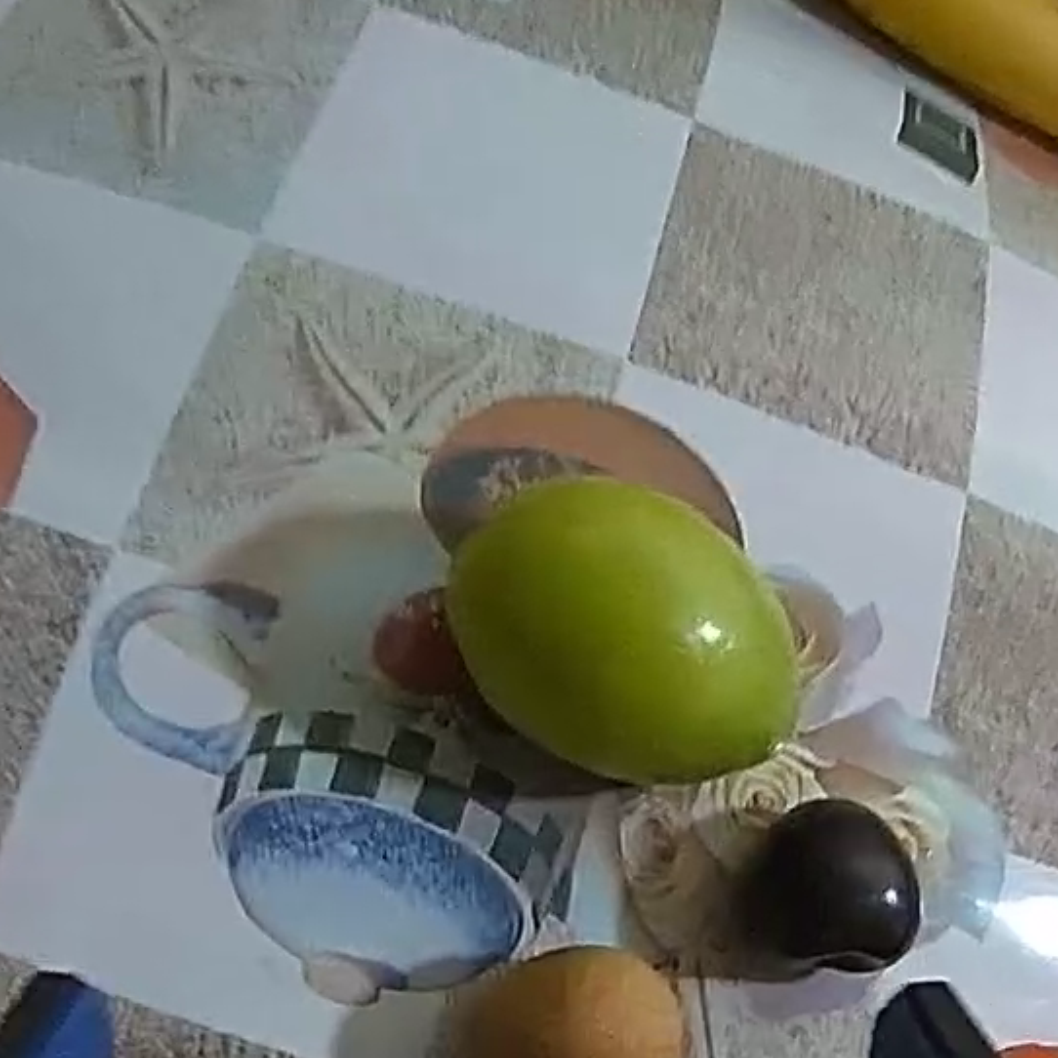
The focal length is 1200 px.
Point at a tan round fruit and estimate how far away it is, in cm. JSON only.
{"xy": [582, 1029], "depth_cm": 14.5}
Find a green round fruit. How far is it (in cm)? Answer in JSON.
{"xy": [615, 623], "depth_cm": 15.0}
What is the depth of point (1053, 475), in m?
0.21
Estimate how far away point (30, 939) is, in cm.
15.5
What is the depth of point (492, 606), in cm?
15.3
